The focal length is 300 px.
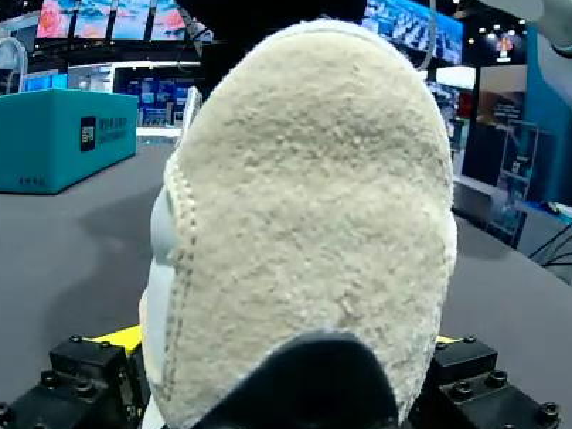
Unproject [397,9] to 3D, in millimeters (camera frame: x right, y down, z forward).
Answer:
(950, -1767, 2004)

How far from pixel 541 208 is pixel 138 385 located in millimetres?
1285

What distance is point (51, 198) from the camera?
293mm

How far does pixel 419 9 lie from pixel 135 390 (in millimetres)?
3015

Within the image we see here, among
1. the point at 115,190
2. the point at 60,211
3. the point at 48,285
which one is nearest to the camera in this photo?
the point at 48,285

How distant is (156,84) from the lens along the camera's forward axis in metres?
4.58

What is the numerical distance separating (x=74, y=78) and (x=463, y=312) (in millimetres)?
6436

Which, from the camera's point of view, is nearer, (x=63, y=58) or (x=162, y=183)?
(x=162, y=183)

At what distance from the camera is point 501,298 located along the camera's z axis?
0.20 metres

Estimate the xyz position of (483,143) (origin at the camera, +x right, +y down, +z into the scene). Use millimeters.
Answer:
(2476, -898, 3101)

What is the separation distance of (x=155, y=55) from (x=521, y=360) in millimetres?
5820

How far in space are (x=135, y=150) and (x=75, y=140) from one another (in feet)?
0.95

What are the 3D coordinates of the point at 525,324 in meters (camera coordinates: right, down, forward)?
(0.180, 0.082, 0.160)

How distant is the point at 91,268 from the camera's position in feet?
0.59

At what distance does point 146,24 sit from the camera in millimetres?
4183

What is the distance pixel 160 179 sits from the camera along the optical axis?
1.464ft

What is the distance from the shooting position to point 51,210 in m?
0.26

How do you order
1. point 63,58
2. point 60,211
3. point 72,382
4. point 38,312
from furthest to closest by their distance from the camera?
point 63,58, point 60,211, point 38,312, point 72,382

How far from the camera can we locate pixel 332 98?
0.05 metres

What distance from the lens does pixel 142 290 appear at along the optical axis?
168 mm

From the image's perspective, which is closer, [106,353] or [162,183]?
[106,353]

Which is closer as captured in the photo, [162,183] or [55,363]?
[55,363]

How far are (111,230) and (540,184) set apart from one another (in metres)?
2.46
